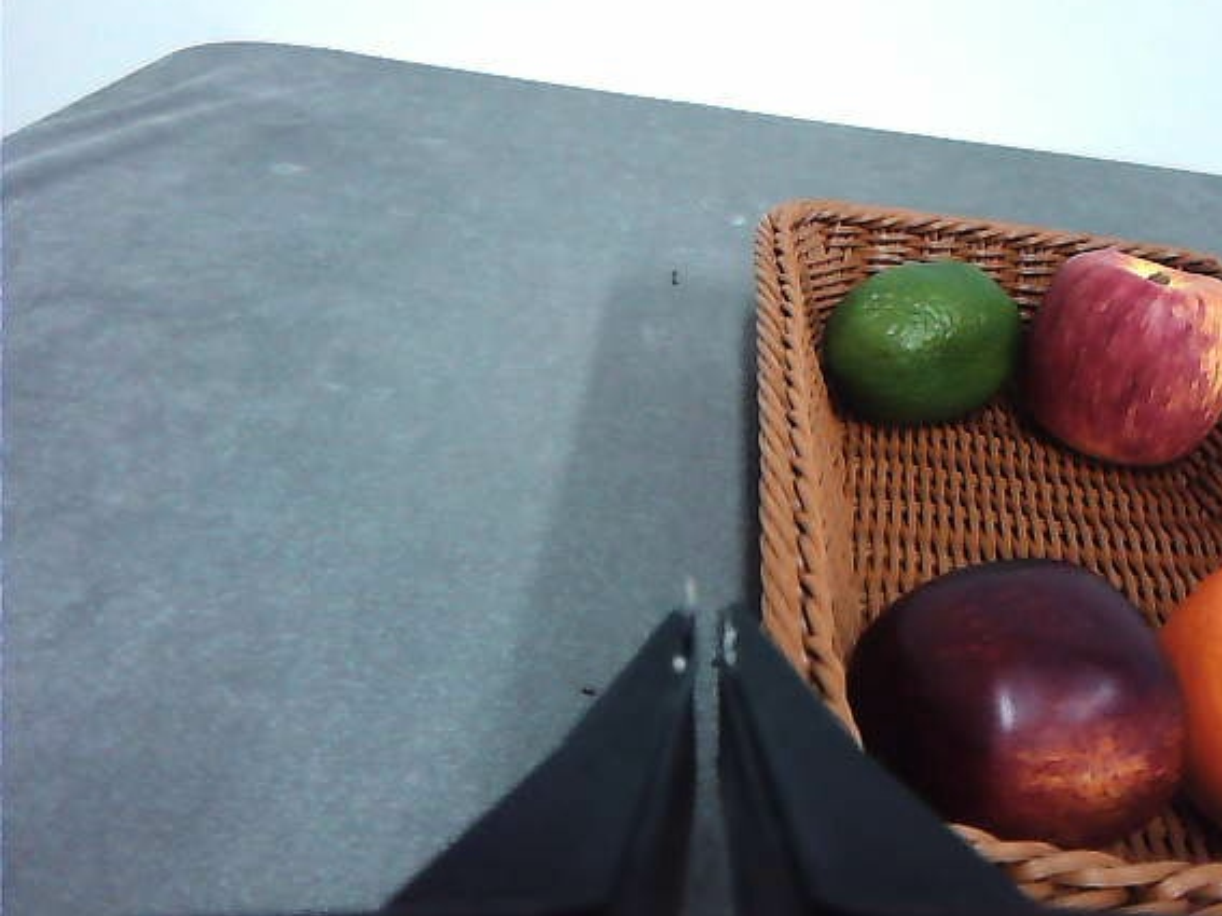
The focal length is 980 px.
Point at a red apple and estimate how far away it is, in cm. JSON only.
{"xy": [1136, 343], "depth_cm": 32.5}
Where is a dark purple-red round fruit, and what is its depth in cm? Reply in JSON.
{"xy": [1014, 688], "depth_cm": 19.3}
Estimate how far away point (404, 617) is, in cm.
27.6
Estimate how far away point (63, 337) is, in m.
0.368
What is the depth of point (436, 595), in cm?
28.4
